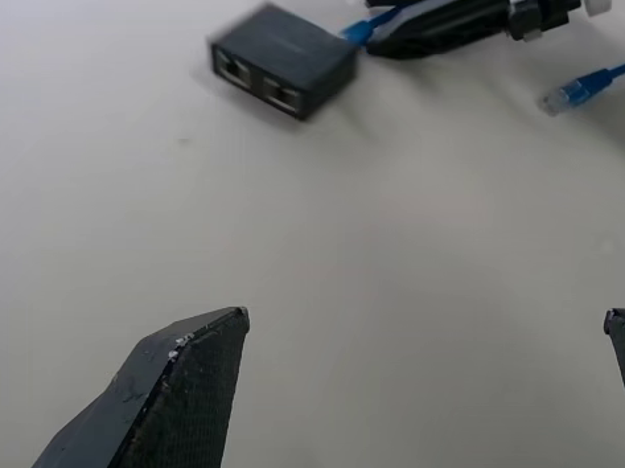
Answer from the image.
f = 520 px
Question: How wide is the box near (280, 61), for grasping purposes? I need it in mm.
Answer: ~55 millimetres

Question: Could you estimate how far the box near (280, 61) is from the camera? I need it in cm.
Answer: ~22.0 centimetres

